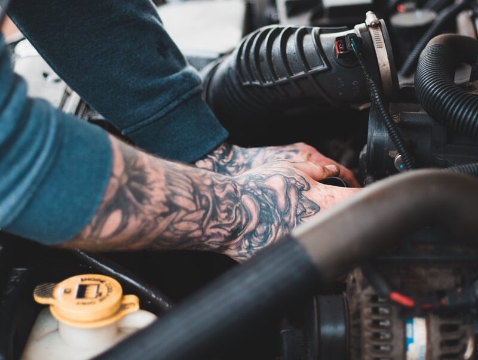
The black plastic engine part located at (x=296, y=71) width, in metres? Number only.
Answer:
0.096
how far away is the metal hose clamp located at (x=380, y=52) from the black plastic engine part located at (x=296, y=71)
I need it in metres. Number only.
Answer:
0.113
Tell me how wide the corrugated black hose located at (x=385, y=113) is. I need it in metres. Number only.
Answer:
0.009
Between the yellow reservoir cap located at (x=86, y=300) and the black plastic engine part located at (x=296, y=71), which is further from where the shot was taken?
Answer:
black plastic engine part
